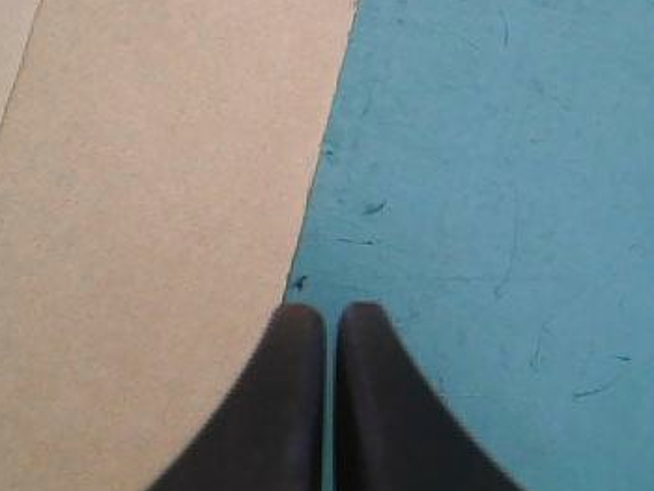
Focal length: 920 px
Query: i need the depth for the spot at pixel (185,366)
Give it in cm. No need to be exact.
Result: 28 centimetres
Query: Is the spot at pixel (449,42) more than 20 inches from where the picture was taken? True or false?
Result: false
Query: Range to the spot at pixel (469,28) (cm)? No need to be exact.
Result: 30 centimetres
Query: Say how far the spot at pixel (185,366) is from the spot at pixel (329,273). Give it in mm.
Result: 52 millimetres
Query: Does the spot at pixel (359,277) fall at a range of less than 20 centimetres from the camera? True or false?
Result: false
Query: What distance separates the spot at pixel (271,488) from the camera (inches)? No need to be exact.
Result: 3 inches
